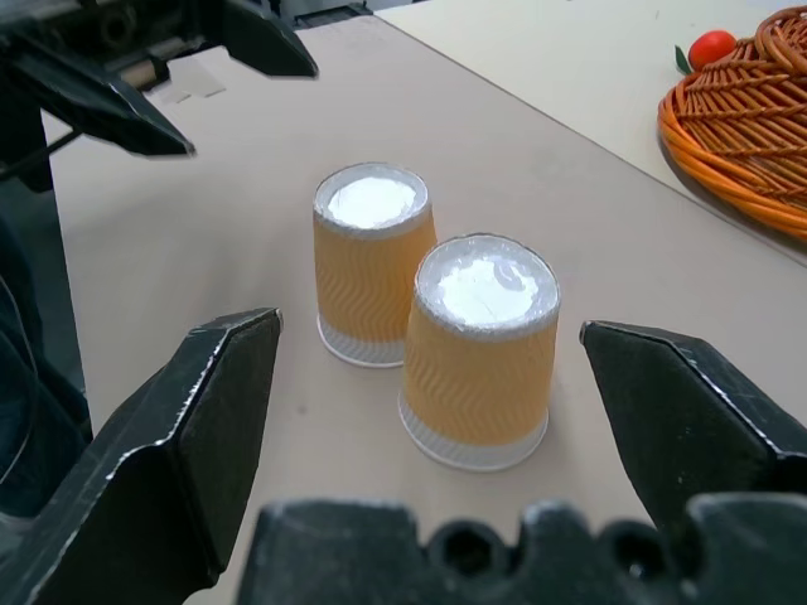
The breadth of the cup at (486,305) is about two inches.
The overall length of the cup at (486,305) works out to four inches.
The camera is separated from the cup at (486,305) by seven inches.
